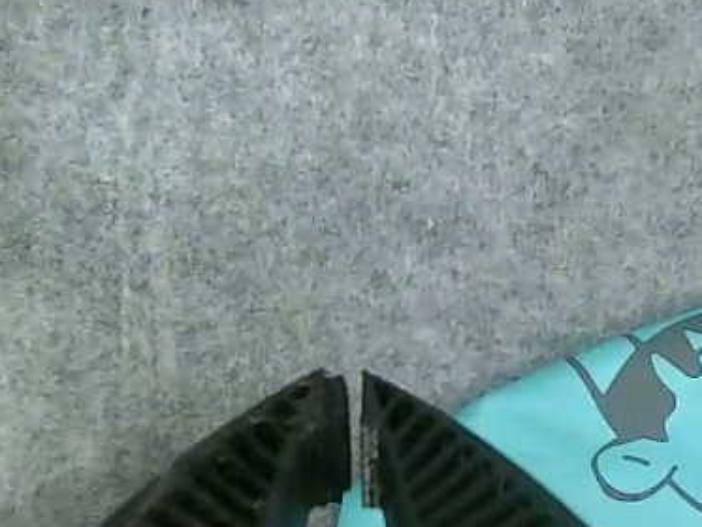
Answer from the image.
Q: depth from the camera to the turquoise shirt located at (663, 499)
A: The range from the camera to the turquoise shirt located at (663, 499) is 239 millimetres.
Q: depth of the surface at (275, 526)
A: The range from the camera to the surface at (275, 526) is 102 millimetres.
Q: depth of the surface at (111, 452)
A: The range from the camera to the surface at (111, 452) is 250 millimetres.
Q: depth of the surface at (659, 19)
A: The range from the camera to the surface at (659, 19) is 242 millimetres.
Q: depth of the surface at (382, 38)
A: The range from the camera to the surface at (382, 38) is 238 millimetres.
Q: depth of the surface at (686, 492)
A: The range from the camera to the surface at (686, 492) is 240 millimetres.
